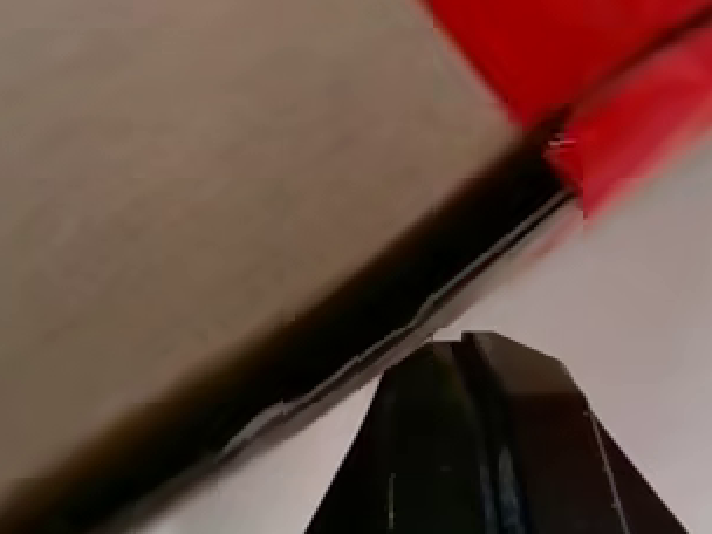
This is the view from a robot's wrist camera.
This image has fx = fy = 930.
Q: Please estimate how far point [483, 364] lies from point [525, 97].
[1] 0.9 inches
[2] 1.3 inches
A: 1
Q: Report the depth value at point [394, 485].
[1] 5.0 inches
[2] 2.7 inches
[3] 1.4 inches
[4] 9.6 inches
A: 2
Q: Any idea how far point [380, 411] is from point [408, 490]?
A: 0.4 inches.
Q: How much is the distance from point [490, 488] to point [394, 485]?
A: 0.3 inches.
Q: Tell me how far into the scene point [380, 411] sits, measured from the camera.
[1] 0.9 inches
[2] 3.0 inches
[3] 1.6 inches
[4] 5.4 inches
A: 2
Q: Is point [483, 364] out past 1 inch from the camera?
[1] Yes
[2] No
A: 1
Q: 7 inches — is point [525, 97] closer than that to the camera?
[1] No
[2] Yes
A: 2
Q: Need depth of point [446, 347] from the camera.
[1] 1.6 inches
[2] 0.9 inches
[3] 3.1 inches
[4] 0.5 inches
A: 3
